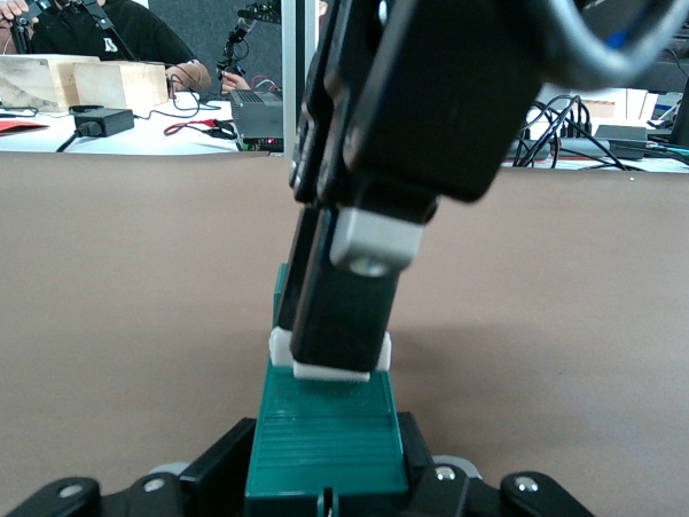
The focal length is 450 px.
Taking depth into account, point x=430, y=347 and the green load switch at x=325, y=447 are 0.11 meters apart.
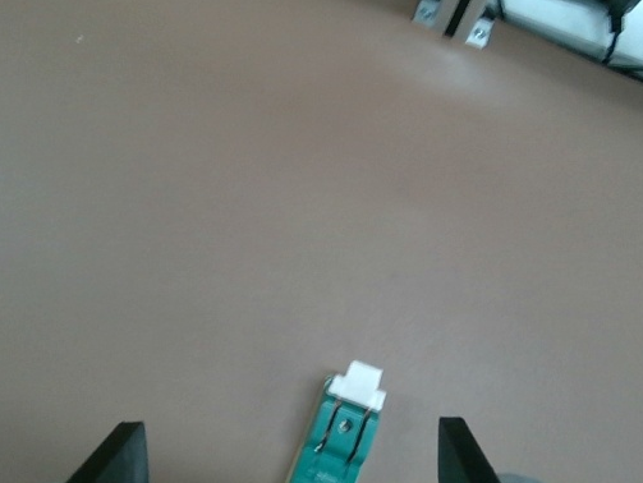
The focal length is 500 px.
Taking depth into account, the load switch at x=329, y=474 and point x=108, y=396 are 0.17 meters apart.
